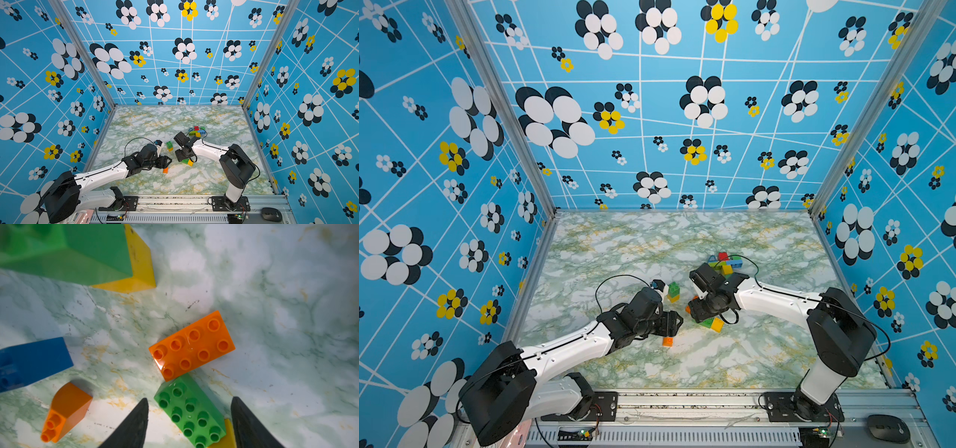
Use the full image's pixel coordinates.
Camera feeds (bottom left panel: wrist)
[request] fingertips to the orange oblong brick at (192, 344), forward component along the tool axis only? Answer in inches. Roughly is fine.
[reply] 1 inch
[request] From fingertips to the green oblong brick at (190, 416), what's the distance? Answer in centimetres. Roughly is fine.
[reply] 2 centimetres
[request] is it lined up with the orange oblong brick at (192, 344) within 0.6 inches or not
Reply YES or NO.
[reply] NO
